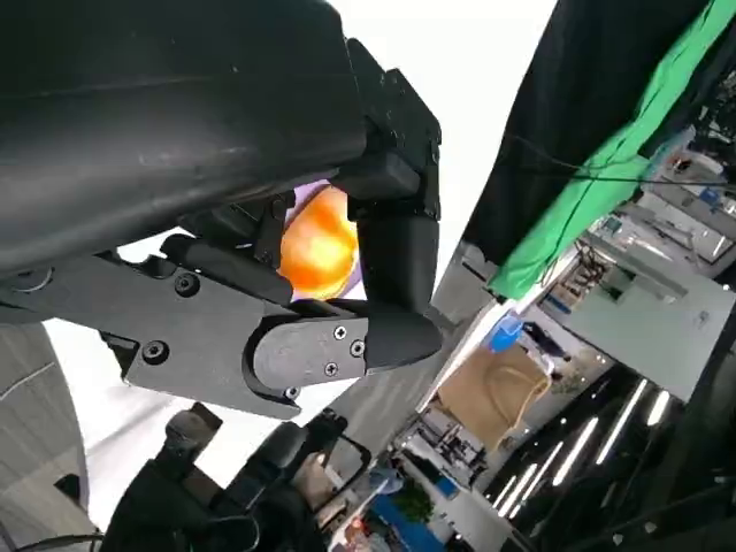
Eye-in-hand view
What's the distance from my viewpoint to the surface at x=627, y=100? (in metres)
About 0.67 m
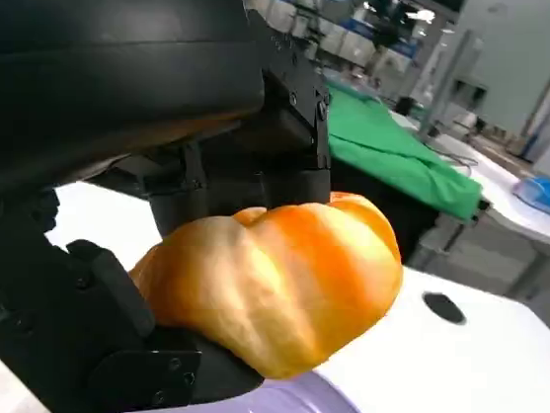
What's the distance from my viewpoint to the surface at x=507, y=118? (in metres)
About 1.02 m
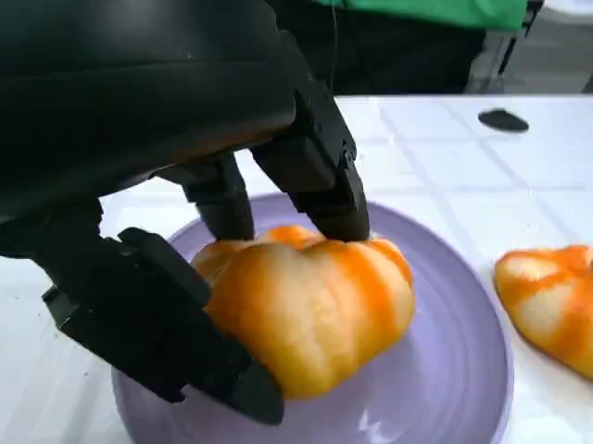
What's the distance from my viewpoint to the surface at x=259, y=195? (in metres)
About 0.26 m
